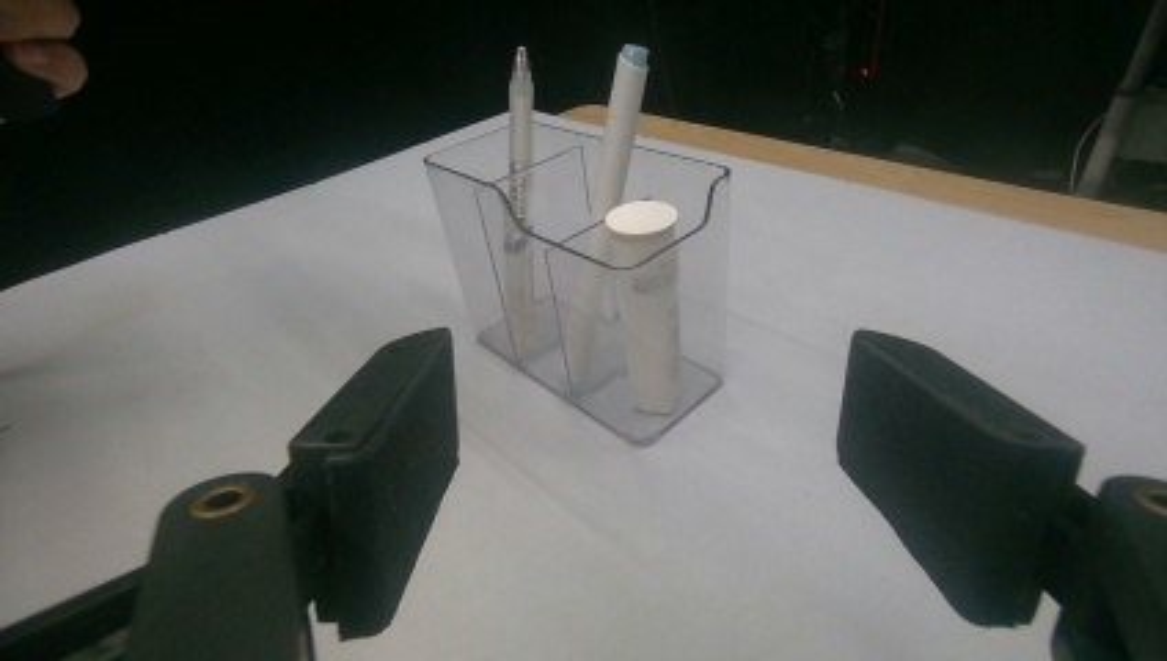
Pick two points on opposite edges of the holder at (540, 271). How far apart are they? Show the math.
Physical size ~ 12.3 cm
Opposite edges: (570, 404), (578, 134)
Size in pixels = sqrt((578 - 570)**2 + (404 - 134)**2) = 270 px
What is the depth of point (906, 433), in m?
0.08
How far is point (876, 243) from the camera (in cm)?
36.0
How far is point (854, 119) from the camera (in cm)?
188.8
